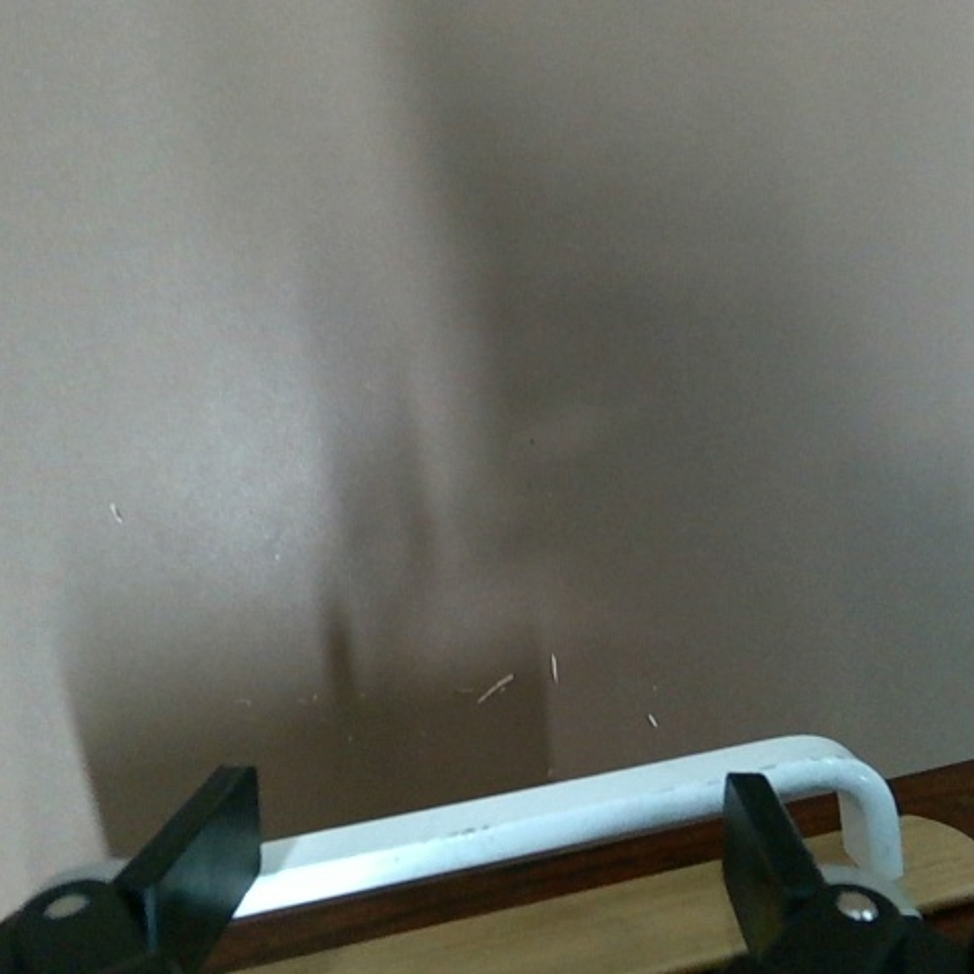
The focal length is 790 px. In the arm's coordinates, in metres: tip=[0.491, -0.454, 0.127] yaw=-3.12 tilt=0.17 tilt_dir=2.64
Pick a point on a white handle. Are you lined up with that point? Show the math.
White handle: pixel (559, 822)
Spot straight below the gripper: (494, 793)
Offset right in the picture ~ 0.012 m
Offset up in the picture ~ -0.002 m
Picture right, in the arm's axes = (cos(yaw), sin(yaw)) = (cos(-3.12), sin(-3.12)) = (-1.000, -0.022)
Picture up, in the arm's axes = (-sin(yaw), cos(yaw)) = (0.022, -1.000)
Move = offset right * picture right + offset up * picture up = 0.012 * (-1.000, -0.022) + (-0.002) * (0.022, -1.000) = (-0.012, 0.002) m
New position = tip + move = (0.491, -0.454) + (-0.012, 0.002) = (0.479, -0.452) m
Length of the move = sqrt((-0.012)**2 + 0.002**2) = 0.012 m
Lined up (within 0.02 m)? 0.012 < 0.02, so yes
